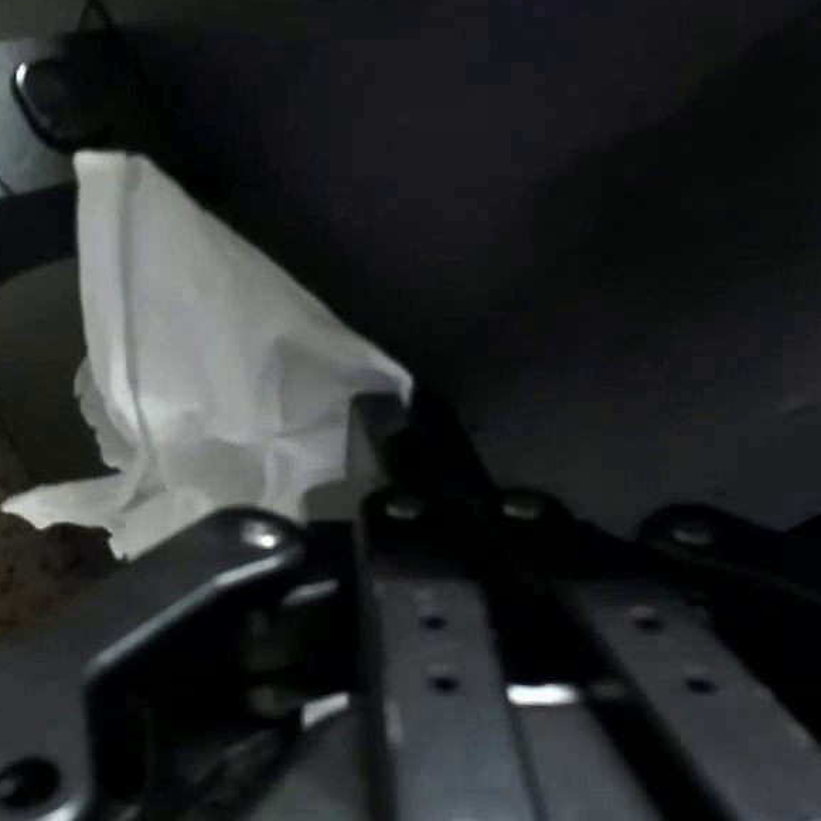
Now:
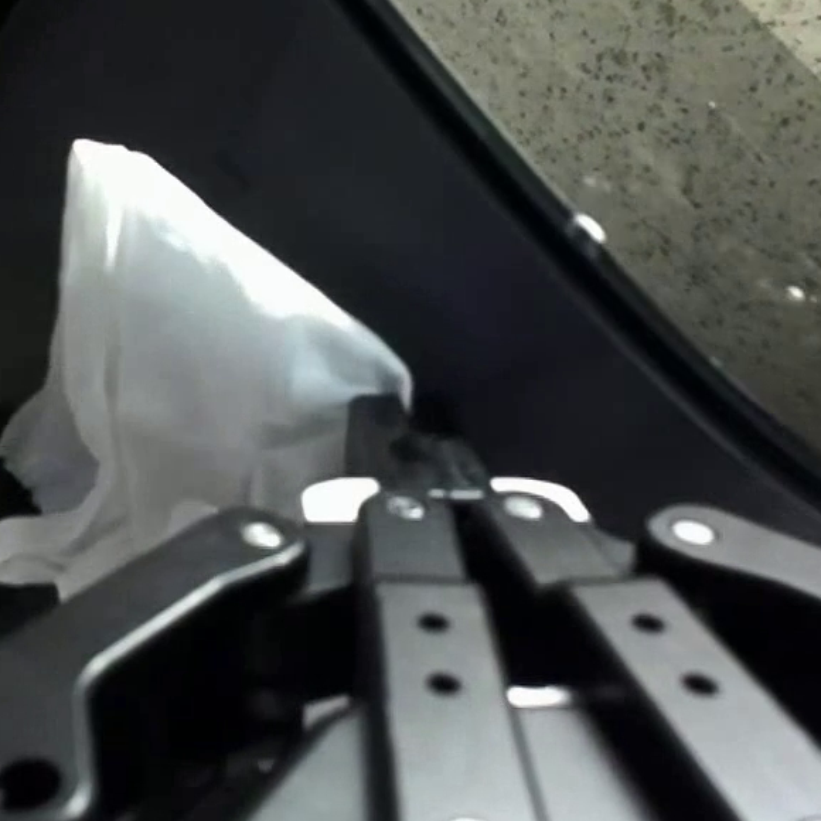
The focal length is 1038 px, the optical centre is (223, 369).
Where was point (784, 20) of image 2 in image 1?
out of view
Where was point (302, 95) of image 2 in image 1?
out of view
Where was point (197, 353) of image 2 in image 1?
moved
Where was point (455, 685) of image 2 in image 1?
on the gripper
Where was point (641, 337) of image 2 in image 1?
moved
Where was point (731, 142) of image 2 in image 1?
out of view
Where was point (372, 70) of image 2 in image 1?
out of view
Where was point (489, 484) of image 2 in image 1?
on the gripper
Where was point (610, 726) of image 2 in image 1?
on the gripper
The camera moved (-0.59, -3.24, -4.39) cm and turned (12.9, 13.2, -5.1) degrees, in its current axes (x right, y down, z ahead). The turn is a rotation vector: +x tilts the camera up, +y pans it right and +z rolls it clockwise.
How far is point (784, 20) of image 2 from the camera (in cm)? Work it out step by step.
Same point in image 1: out of view, so can't triangulate
Depth by eye ≈ 39.1 cm
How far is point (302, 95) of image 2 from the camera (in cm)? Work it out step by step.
Same point in image 1: out of view, so can't triangulate
Depth by eye ≈ 18.2 cm
